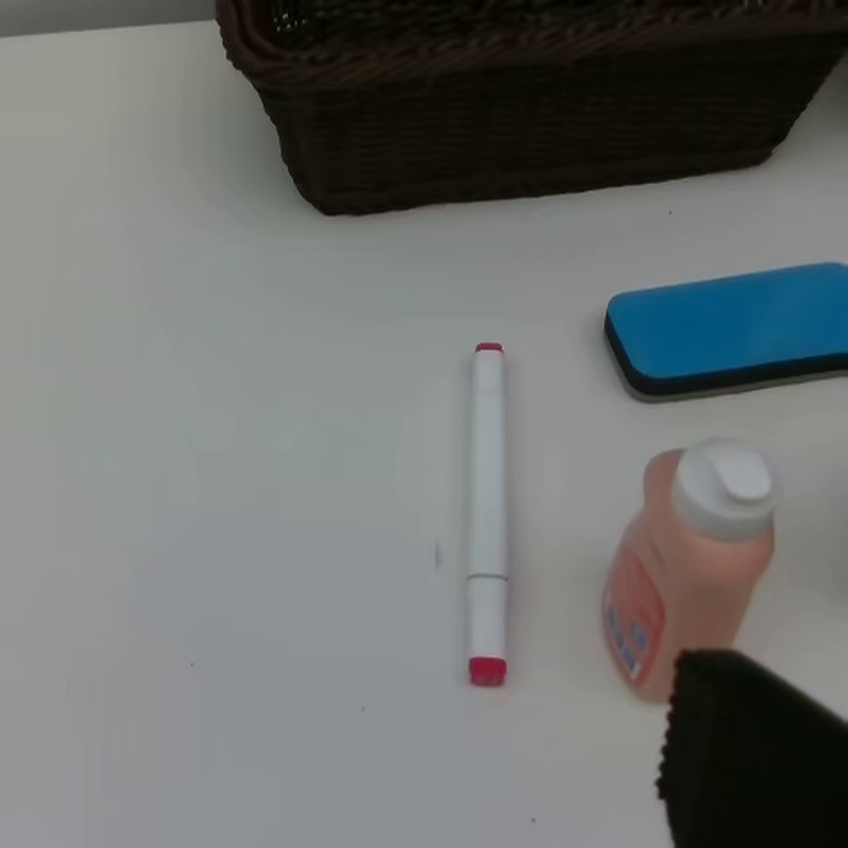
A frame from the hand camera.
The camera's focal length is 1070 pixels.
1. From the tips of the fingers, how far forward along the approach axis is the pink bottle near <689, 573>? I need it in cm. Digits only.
16.4
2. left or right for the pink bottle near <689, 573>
right
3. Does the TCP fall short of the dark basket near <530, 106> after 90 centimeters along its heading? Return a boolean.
False
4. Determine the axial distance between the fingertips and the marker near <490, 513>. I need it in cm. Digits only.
26.0
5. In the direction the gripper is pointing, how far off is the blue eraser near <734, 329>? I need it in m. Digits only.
0.332
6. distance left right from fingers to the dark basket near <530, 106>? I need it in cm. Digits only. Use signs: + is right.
+10.4
